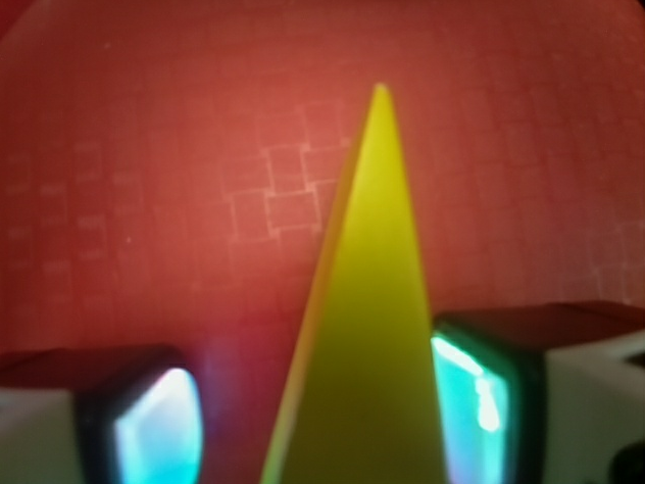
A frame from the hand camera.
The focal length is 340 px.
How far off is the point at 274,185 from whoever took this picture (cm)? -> About 6.9cm.
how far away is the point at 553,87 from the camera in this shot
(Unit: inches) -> Looks like 2.9in.
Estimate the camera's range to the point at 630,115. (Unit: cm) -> Looks like 7.6cm.
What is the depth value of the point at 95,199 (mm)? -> Looks like 66mm.
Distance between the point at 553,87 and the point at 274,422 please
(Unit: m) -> Best guess: 0.096m.
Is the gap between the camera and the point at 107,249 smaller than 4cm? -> no
